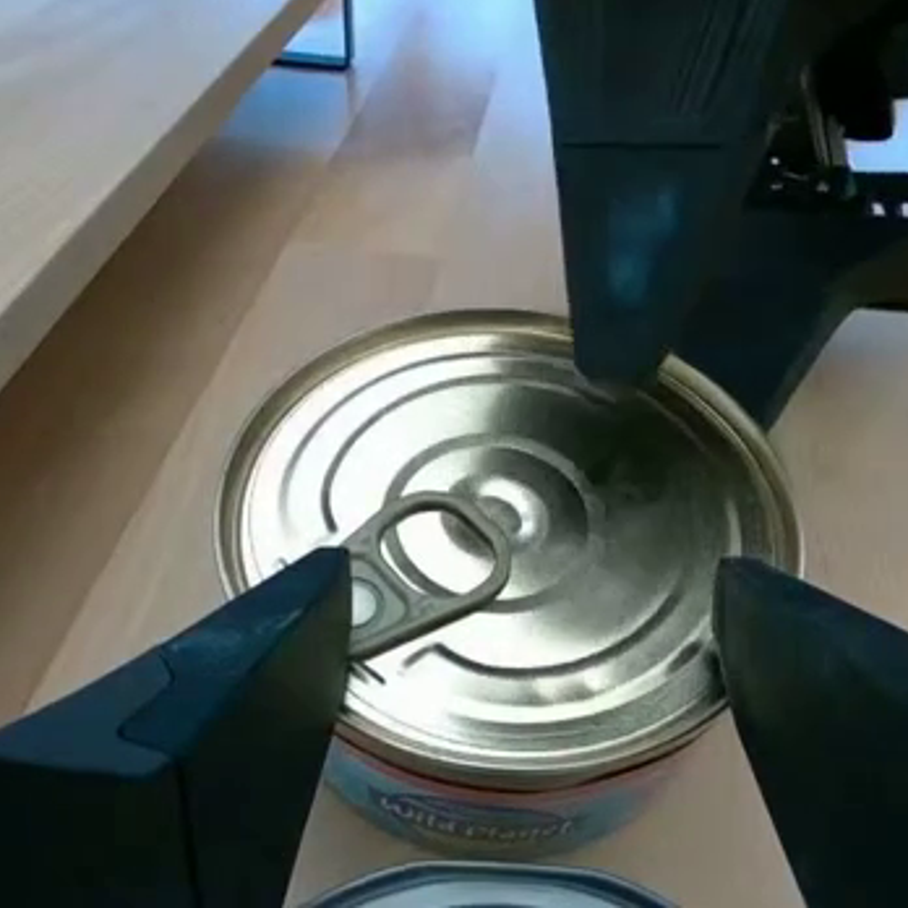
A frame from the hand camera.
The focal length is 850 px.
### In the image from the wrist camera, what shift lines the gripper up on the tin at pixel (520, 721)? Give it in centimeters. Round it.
Move 0 centimetres left and 1 centimetre down to align with the tin at pixel (520, 721).

